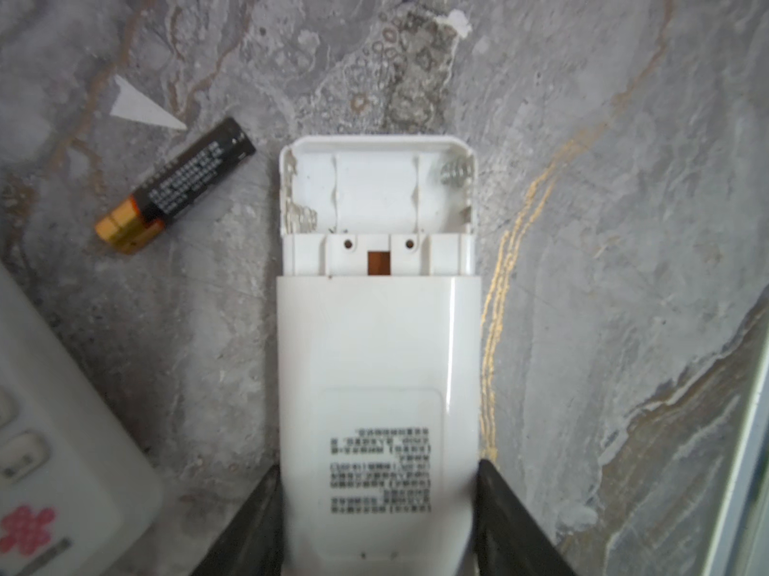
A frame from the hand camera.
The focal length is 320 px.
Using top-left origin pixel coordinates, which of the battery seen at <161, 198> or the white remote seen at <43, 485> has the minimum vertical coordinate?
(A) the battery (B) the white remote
(A)

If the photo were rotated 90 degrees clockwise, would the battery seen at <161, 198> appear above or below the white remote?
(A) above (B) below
(B)

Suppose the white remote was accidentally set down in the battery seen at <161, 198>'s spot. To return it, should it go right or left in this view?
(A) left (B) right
(A)

